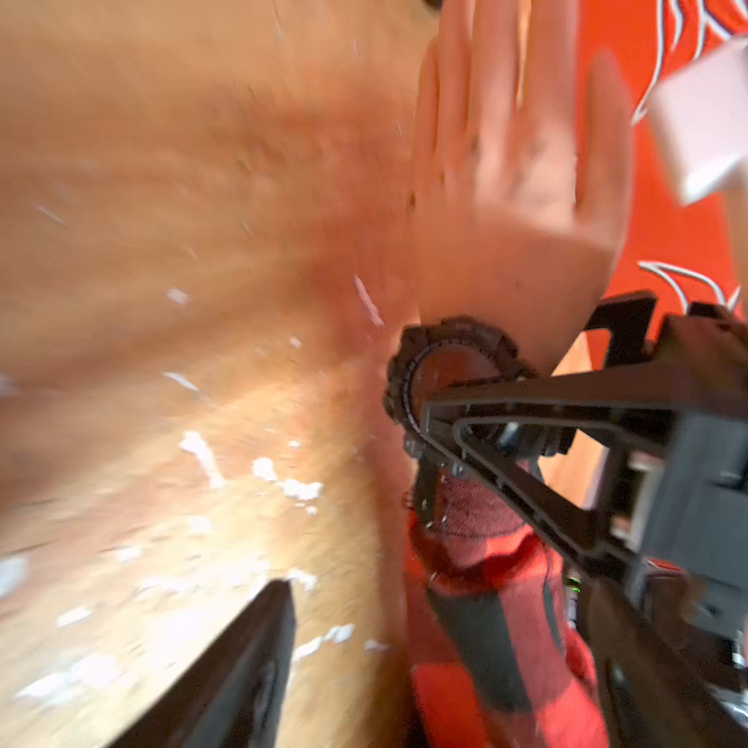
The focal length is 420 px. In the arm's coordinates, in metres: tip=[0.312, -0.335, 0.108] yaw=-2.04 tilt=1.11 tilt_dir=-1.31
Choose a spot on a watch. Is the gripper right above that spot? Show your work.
Watch: pixel (457, 351)
Spot straight below the gripper: (215, 545)
Error right in the image: about 0.056 m
Error up in the image: about 0.066 m
Image right, in the arm's axes = (cos(yaw), sin(yaw)) = (cos(-2.04), sin(-2.04)) = (-0.452, -0.892)
Image up, in the arm's axes = (-sin(yaw), cos(yaw)) = (0.892, -0.452)
Move = error right * image right + error up * image up = 0.056 * (-0.452, -0.892) + 0.066 * (0.892, -0.452) = (0.034, -0.080) m
Goal = tip + move = (0.312, -0.335) + (0.034, -0.080) = (0.346, -0.415) m
Distance to move = sqrt(0.034^2 + (-0.080)^2) = 0.087 m
Lined up (within 0.02 m)? 0.087 >= 0.02, so no
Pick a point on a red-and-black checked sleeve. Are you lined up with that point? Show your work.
Red-and-black checked sleeve: pixel (503, 676)
Spot straight below the gripper: (215, 545)
Error right in the image: about 0.092 m
Error up in the image: about -0.059 m
Image right, in the arm's axes = (cos(yaw), sin(yaw)) = (cos(-2.04), sin(-2.04)) = (-0.452, -0.892)
Image up, in the arm's axes = (-sin(yaw), cos(yaw)) = (0.892, -0.452)
Move = error right * image right + error up * image up = 0.092 * (-0.452, -0.892) + (-0.059) * (0.892, -0.452) = (-0.094, -0.055) m
Goal = tip + move = (0.312, -0.335) + (-0.094, -0.055) = (0.218, -0.390) m
Distance to move = sqrt((-0.094)^2 + (-0.055)^2) = 0.109 m
Lined up (within 0.02 m)? 0.109 >= 0.02, so no
